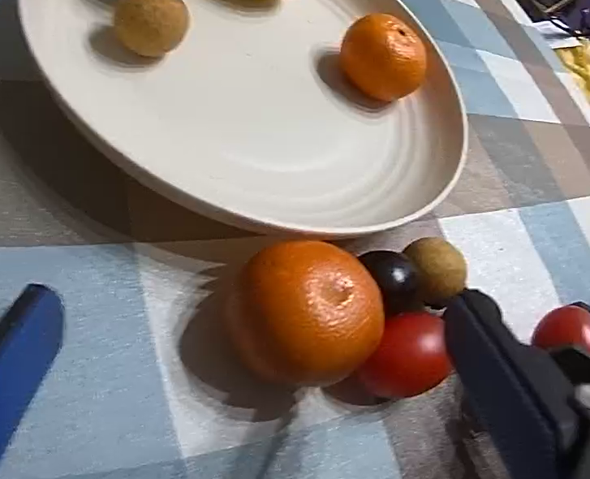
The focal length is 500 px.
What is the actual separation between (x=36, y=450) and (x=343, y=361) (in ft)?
0.27

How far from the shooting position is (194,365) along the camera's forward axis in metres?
0.14

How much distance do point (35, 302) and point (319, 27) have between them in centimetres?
19.9

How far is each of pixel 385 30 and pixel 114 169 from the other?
0.432 feet

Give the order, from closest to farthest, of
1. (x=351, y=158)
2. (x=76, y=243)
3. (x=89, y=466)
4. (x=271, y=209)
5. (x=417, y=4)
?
(x=89, y=466) → (x=76, y=243) → (x=271, y=209) → (x=351, y=158) → (x=417, y=4)

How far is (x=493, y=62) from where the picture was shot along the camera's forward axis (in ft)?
1.10

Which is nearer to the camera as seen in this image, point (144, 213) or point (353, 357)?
point (353, 357)

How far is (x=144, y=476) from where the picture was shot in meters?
0.12

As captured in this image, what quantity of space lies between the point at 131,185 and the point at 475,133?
7.76 inches

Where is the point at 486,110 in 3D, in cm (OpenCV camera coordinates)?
(12.1, -7.7, 29.0)

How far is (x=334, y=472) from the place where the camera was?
14.0 centimetres

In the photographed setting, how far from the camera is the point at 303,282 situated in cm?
12.3

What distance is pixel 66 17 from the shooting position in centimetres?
16.2

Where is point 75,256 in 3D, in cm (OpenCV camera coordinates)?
(-6.2, 0.6, 13.4)

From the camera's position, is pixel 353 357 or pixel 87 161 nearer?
pixel 353 357

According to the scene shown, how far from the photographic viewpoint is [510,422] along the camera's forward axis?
3.33 inches

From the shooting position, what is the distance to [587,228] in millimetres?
283

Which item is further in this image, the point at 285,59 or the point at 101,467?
the point at 285,59

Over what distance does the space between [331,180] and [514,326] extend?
10.7 centimetres

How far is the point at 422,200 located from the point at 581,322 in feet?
0.25

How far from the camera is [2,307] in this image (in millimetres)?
116

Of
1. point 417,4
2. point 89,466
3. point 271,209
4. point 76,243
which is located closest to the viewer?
point 89,466

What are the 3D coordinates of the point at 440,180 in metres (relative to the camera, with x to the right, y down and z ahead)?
(0.058, -0.022, 0.193)
